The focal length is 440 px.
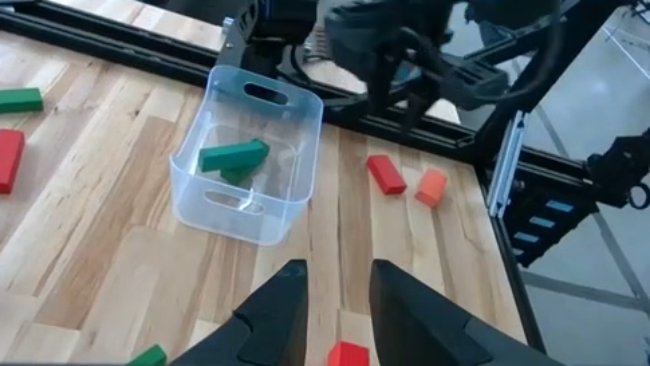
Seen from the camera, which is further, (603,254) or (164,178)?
(603,254)

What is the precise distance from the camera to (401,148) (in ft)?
2.189

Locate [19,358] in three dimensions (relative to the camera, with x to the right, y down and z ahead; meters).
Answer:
(-0.230, 0.132, 0.307)

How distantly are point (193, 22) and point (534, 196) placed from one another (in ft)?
2.076

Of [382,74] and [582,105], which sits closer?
[382,74]

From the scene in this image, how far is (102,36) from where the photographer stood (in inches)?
23.66

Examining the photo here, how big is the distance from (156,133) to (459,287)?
403 mm

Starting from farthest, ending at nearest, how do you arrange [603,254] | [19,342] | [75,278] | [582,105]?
1. [582,105]
2. [603,254]
3. [75,278]
4. [19,342]

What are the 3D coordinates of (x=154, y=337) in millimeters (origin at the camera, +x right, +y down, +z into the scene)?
(-143, 130, 351)

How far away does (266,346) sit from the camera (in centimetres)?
6.2

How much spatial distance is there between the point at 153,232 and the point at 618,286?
223.9cm

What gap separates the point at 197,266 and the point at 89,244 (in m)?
0.101

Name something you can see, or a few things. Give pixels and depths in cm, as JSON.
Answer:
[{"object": "green block", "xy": [233, 157], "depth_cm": 49.2}]

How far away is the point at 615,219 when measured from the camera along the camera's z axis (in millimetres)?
2425

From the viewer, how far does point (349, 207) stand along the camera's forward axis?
1.772 ft

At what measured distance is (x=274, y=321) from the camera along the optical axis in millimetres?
71

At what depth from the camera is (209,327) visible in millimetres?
374

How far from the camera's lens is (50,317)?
335 mm
